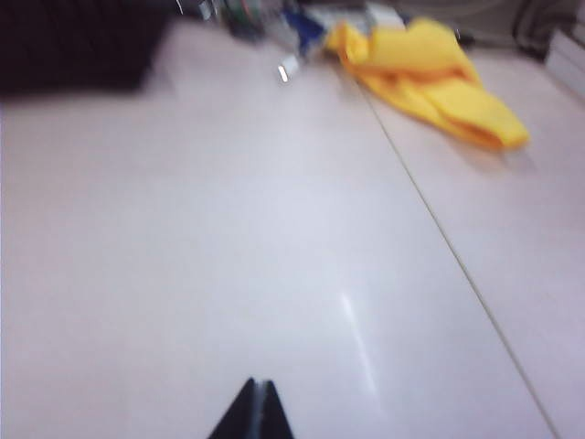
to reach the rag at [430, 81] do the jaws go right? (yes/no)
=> Yes.
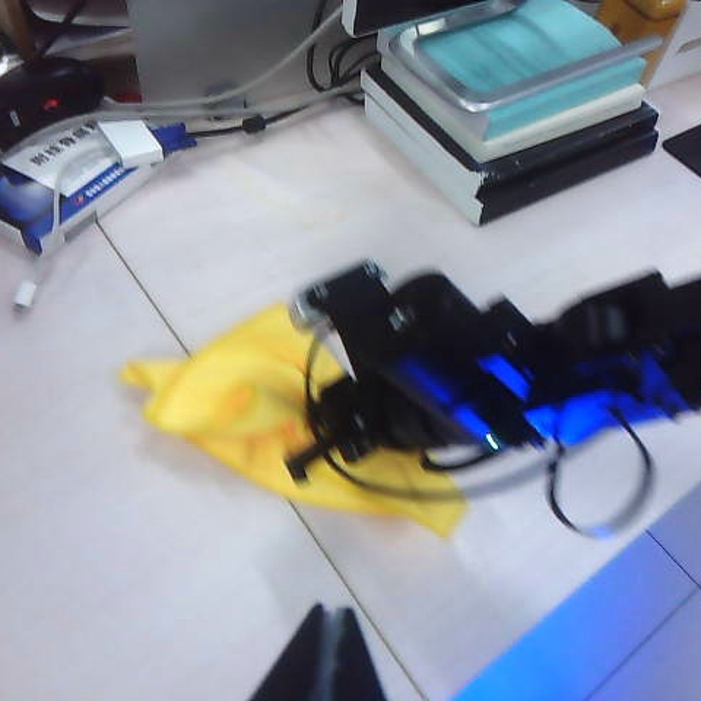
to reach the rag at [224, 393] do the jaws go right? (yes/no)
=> No.
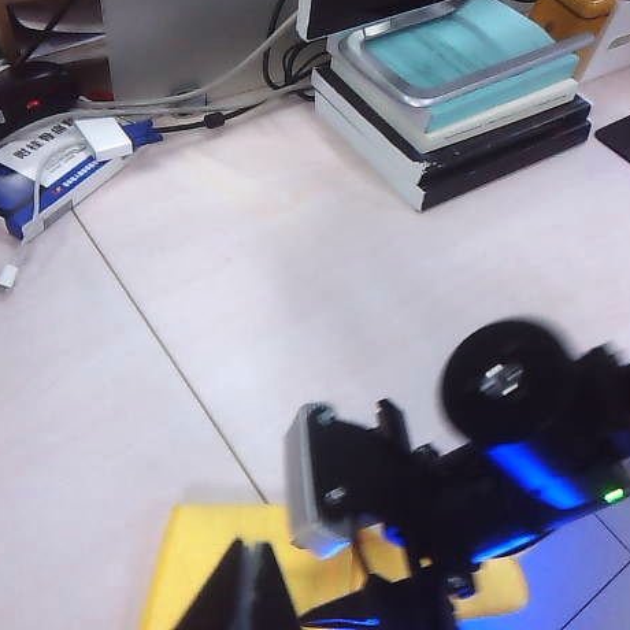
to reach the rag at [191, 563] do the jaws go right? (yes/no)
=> No.
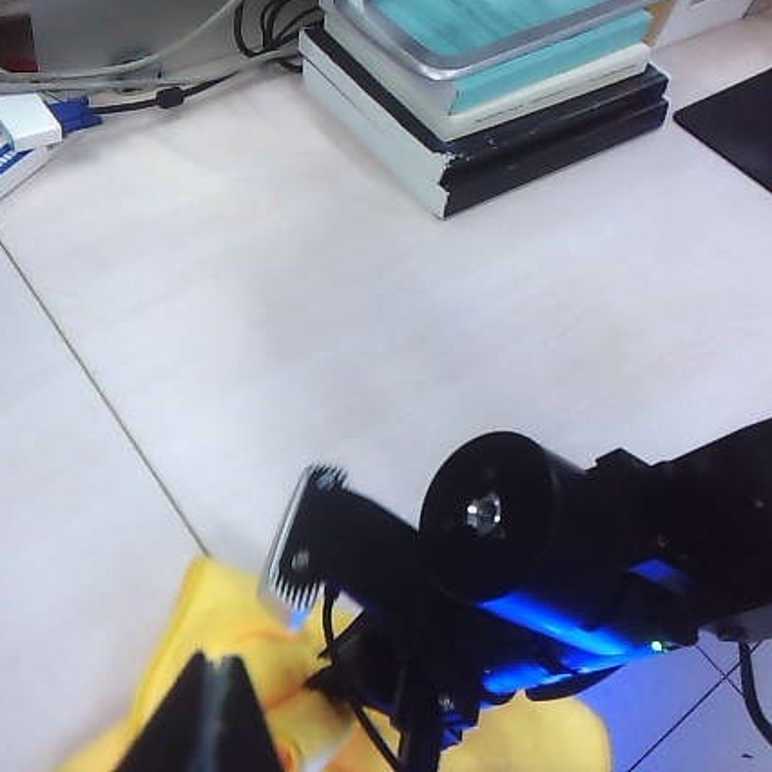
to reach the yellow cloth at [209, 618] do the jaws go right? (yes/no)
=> No.
